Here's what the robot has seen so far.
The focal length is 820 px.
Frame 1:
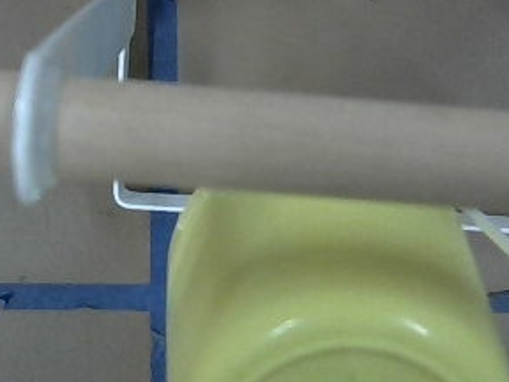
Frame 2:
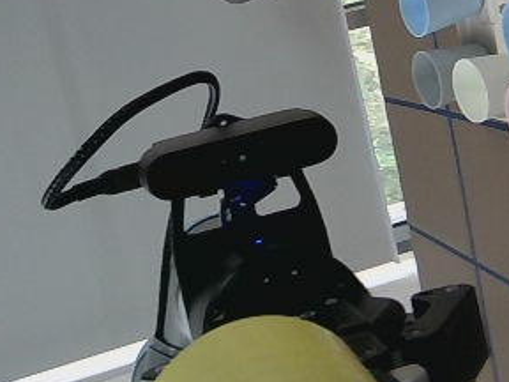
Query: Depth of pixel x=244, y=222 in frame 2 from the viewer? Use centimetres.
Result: Close to 35.2 centimeters.
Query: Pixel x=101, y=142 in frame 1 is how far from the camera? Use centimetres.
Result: Roughly 10.0 centimeters from the viewpoint.
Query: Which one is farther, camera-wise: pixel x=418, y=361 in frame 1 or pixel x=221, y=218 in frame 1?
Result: Pixel x=221, y=218 in frame 1 is farther.
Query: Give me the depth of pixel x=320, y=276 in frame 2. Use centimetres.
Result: Estimated at 34.5 centimeters.
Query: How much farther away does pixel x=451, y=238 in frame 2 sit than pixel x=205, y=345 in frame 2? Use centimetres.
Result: 113.6 centimeters, approximately.
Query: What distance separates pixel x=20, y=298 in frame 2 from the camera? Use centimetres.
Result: Depth: 262.1 centimeters.
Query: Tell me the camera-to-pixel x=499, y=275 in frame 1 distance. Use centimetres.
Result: 29.9 centimeters from the camera.
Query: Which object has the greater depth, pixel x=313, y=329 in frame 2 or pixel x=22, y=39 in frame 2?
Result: Pixel x=22, y=39 in frame 2 is farther.
